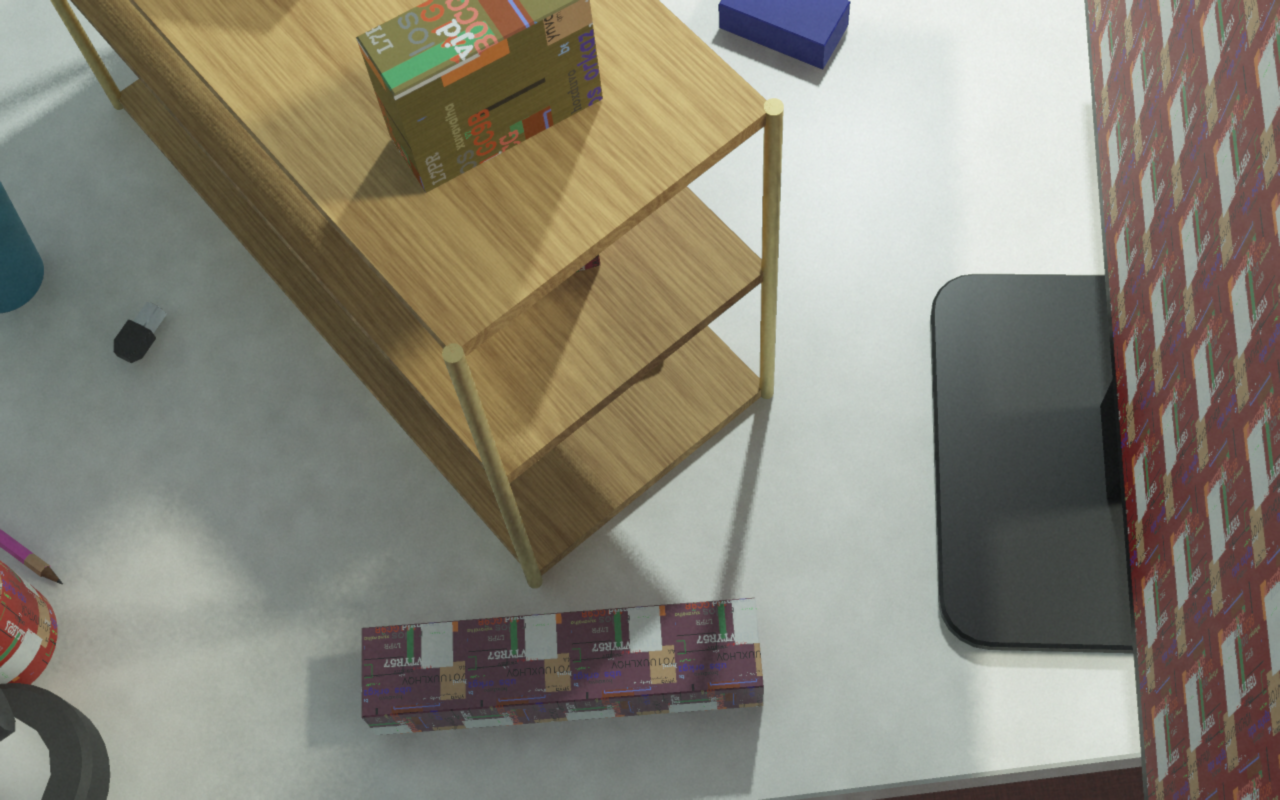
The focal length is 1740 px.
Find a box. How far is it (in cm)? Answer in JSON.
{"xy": [479, 77], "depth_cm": 66.3}
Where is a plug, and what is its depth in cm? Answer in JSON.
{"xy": [138, 333], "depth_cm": 100.5}
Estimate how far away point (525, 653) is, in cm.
88.5
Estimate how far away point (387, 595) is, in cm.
94.4
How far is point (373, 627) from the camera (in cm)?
89.5
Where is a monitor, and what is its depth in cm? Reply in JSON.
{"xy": [1171, 403], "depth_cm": 74.7}
